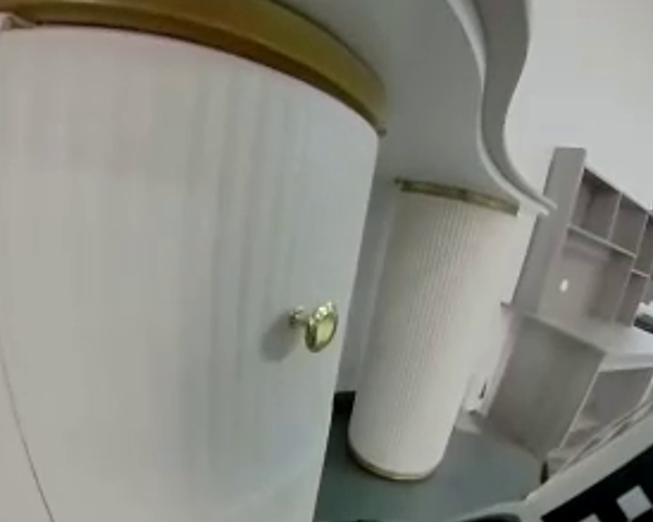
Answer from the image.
Work out how far the knob located at (315, 325) is from the camera's viewpoint.
=> Approximately 0.172 meters.
Who's farther from the camera here, pixel (418, 423) or pixel (189, 339)?
=> The more distant is pixel (418, 423).
What depth would a depth sensor at the camera report for pixel (368, 25)?
=> Depth: 0.146 meters.
Give the range difference of pixel (470, 301) relative to pixel (70, 325).
=> It's 0.628 meters farther away.
Depth reading at pixel (499, 356)?
=> 1.258 meters, roughly.
Tell me the distance between pixel (418, 423) and the knob located at (315, 325).
=> Looks like 0.745 meters.
